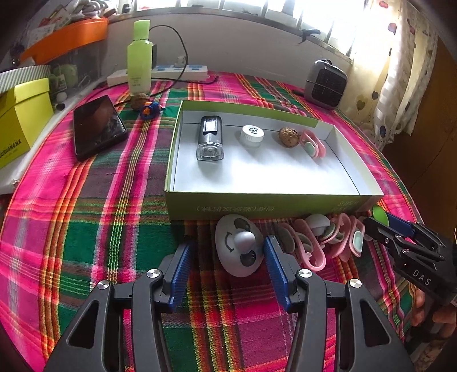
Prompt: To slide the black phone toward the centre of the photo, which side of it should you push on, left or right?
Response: left

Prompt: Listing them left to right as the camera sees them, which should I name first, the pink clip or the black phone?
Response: the black phone

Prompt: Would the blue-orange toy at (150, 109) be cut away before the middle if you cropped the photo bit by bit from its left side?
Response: yes

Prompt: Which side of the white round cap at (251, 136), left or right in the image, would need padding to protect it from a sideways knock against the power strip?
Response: left

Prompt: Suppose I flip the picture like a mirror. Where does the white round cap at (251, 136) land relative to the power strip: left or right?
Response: left

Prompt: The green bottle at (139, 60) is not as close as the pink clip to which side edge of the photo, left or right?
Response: right

